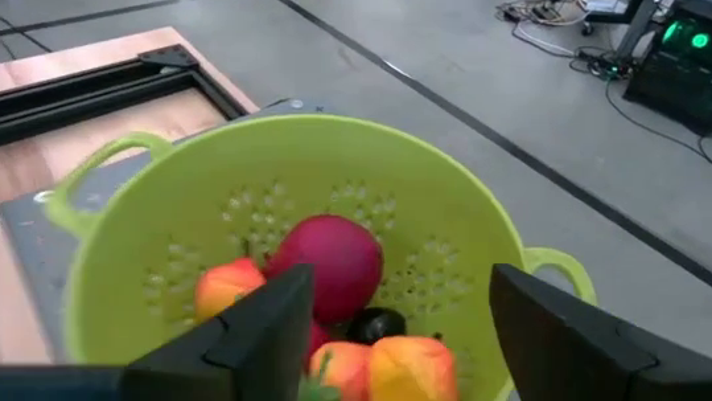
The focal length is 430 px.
[INFO] the surface at (636, 90) vs the surface at (65, 155) depth delta: 188.8 cm
[INFO] the surface at (511, 8) vs the surface at (374, 322) depth delta: 287.3 cm
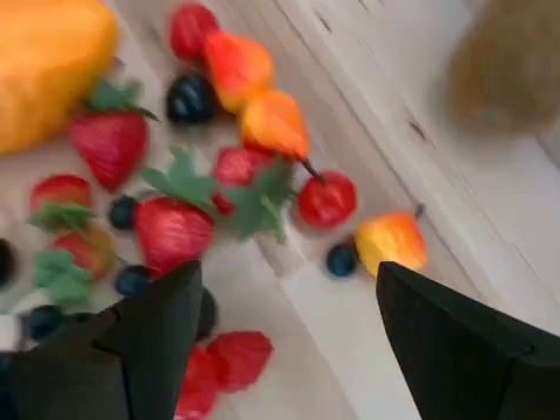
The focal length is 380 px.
[INFO] the surface at (310, 133) vs the surface at (83, 302) depth delta: 4.4 cm
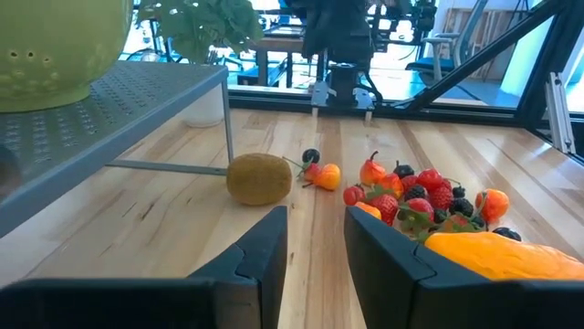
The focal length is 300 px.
[INFO] the surface at (421, 155) vs the surface at (146, 179) depth delta: 8.1 cm
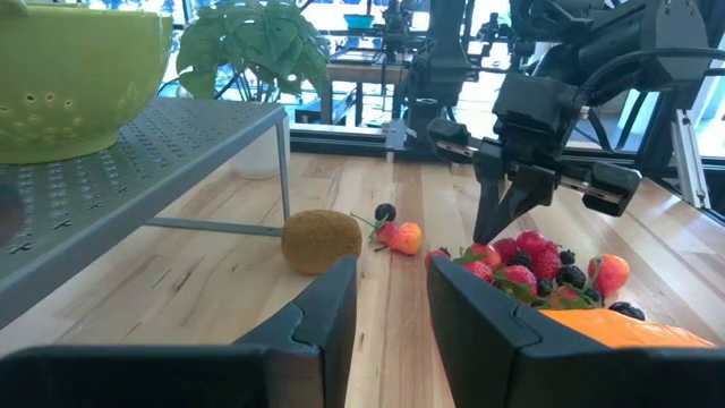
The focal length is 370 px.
[INFO] the surface at (448, 185) vs the surface at (195, 283) depth delta: 20.8 cm
